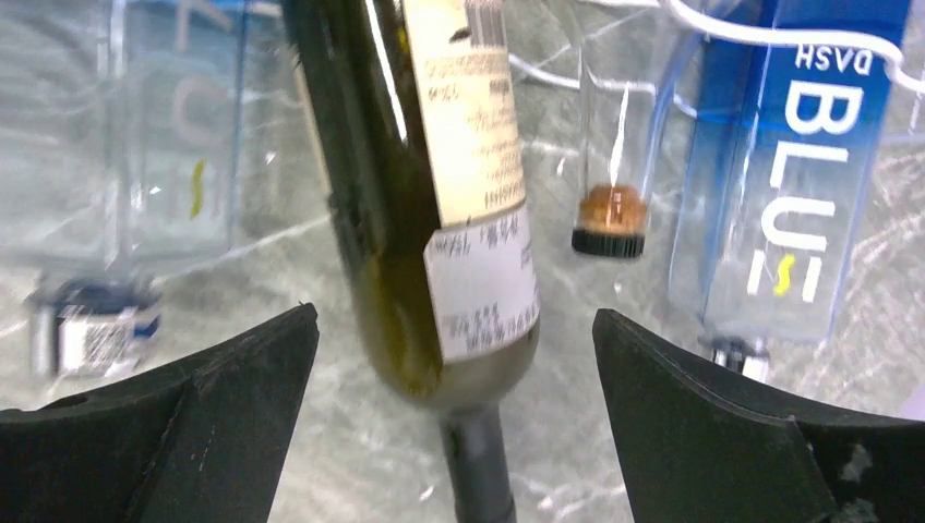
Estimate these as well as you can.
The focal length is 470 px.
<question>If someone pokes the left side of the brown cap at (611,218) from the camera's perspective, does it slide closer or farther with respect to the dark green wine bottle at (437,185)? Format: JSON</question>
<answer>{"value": "farther"}</answer>
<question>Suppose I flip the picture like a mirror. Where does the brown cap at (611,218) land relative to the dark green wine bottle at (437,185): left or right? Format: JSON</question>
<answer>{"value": "left"}</answer>
